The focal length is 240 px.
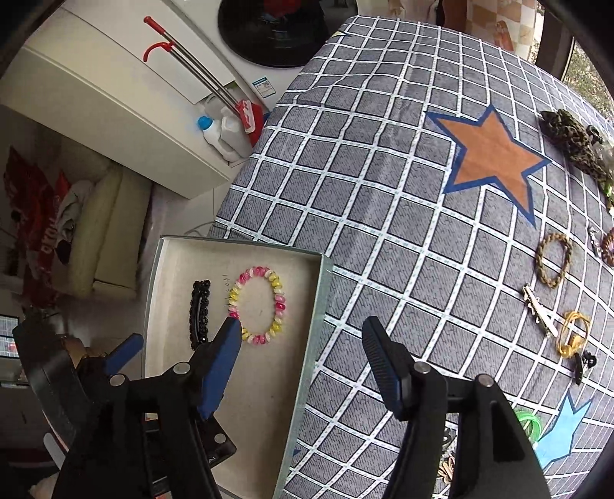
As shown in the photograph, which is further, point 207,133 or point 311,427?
point 207,133

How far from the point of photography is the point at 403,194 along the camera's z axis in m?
0.20

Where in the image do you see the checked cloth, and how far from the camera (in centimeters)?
(383, 191), 20.5 centimeters

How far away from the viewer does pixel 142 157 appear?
731 mm

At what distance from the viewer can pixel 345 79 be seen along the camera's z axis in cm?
24.0

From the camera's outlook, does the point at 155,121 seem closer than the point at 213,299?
No

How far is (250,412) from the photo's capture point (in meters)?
0.21

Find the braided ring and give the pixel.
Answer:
[553,259]

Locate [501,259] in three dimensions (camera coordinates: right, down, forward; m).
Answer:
(0.180, -0.002, 0.154)

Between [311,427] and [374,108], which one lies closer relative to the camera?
[311,427]

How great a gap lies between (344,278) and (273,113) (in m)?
0.23

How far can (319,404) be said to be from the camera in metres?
0.19

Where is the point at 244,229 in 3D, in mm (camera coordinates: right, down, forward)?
(-63, -37, 258)

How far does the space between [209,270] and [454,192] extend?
0.27m

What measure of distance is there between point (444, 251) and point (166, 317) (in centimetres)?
33.2

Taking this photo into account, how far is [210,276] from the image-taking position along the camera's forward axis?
25.7 centimetres

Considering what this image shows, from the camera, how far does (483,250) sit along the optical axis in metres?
0.16

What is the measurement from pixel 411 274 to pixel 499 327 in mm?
100

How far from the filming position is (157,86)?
62.5 cm
